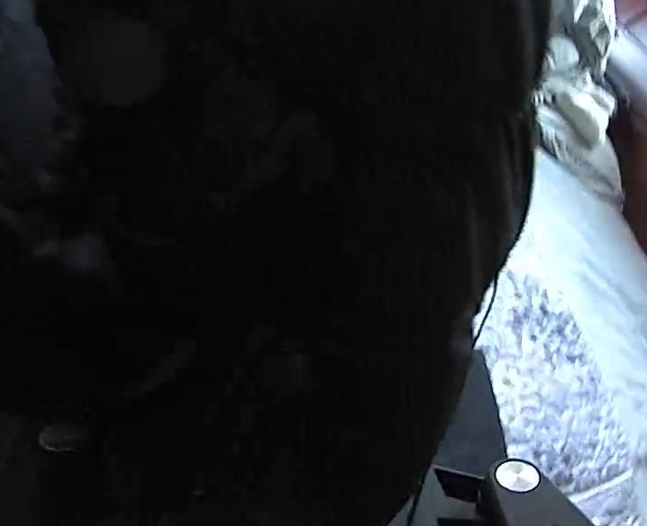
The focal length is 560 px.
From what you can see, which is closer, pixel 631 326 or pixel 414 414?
pixel 414 414

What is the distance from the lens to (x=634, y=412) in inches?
27.93

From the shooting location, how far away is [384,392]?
69 mm

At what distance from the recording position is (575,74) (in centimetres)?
122.4

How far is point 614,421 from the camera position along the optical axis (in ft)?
2.092

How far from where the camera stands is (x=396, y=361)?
68mm

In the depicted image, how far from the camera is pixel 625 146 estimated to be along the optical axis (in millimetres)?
1377

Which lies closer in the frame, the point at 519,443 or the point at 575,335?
the point at 519,443

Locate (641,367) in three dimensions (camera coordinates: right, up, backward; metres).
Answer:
(0.545, -0.189, -0.816)

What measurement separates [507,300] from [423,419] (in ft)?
2.048

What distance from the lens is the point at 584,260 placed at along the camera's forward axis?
3.012 feet

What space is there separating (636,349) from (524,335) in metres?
0.384

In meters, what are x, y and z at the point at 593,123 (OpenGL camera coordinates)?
(0.669, 0.304, -1.197)

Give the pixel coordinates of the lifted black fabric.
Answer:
[132,115]

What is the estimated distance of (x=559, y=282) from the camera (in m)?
0.793

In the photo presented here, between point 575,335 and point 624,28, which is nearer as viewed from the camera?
point 575,335

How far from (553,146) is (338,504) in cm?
125.0
